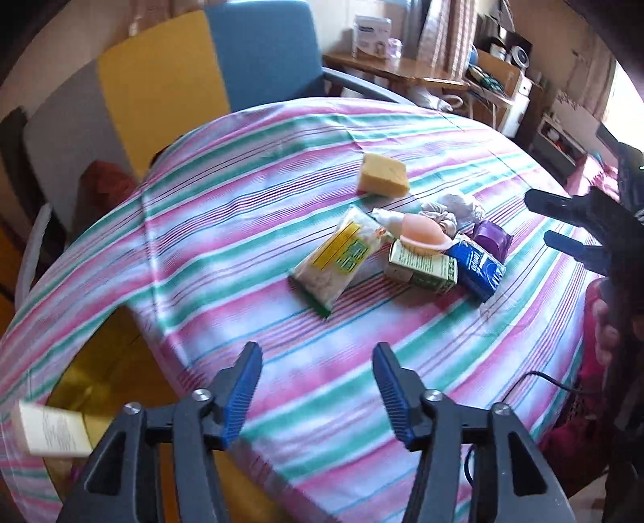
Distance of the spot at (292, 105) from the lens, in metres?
Looks like 0.346 metres.
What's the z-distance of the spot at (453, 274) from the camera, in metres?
Depth: 0.217 metres.
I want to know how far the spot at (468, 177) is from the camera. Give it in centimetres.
The spot at (468, 177) sits about 35.0 centimetres away.
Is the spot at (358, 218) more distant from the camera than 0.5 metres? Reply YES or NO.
NO
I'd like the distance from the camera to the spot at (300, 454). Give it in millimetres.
About 165 millimetres from the camera.
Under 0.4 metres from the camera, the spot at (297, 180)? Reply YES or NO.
YES
